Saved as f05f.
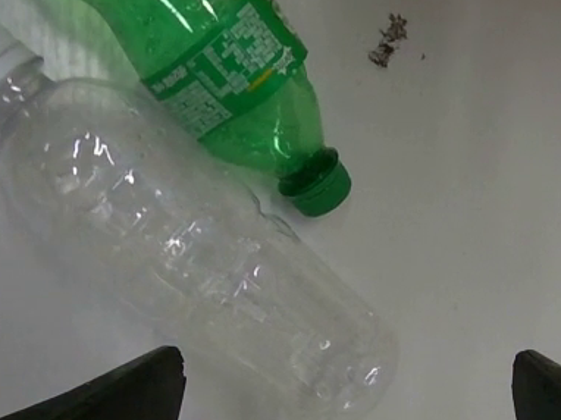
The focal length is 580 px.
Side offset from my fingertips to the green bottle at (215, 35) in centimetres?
Left 4.8 centimetres

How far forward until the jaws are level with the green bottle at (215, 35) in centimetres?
11.5 centimetres

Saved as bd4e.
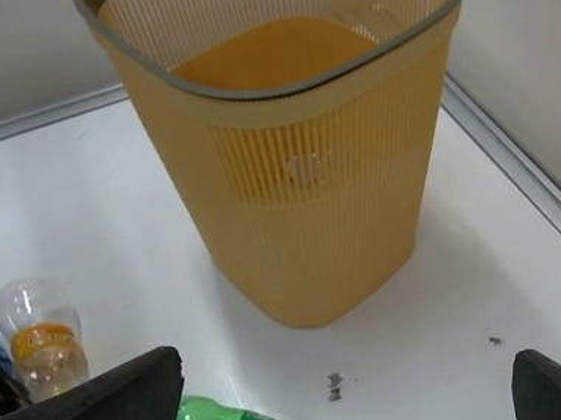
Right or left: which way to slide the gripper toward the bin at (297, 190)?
Left

